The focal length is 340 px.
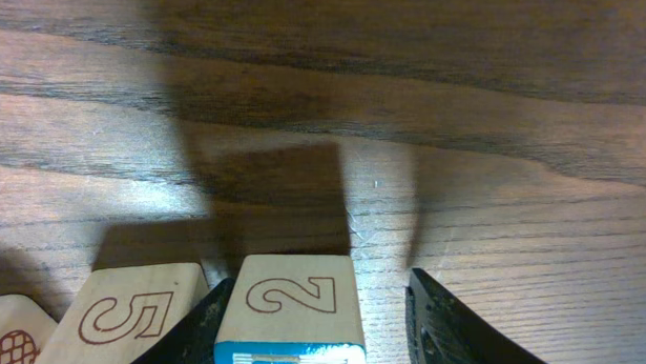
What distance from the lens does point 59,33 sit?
0.061 metres

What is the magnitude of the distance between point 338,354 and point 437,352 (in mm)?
25

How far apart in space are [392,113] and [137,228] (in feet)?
0.227

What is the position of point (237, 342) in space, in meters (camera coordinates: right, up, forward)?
(-0.017, -0.032, 0.069)

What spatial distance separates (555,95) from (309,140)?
0.188 ft

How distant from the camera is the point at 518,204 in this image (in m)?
0.095

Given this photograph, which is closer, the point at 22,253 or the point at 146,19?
the point at 146,19

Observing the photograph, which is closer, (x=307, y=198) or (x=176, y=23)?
(x=176, y=23)

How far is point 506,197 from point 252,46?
7.5 cm

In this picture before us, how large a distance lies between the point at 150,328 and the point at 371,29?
79 mm

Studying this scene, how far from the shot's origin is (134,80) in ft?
0.219

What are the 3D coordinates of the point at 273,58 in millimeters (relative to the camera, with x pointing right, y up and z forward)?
(-10, 25, 68)

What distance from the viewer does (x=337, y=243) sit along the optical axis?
9.5 centimetres

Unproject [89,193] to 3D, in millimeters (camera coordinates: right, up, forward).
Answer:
(-55, -3, 79)

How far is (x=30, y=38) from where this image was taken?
2.40 inches

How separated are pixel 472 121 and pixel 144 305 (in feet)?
0.292

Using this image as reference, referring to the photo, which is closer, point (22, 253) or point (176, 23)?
point (176, 23)

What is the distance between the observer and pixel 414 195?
0.089m

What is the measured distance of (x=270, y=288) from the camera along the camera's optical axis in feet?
0.265

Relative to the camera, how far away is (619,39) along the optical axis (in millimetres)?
73

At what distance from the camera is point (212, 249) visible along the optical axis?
0.300 ft
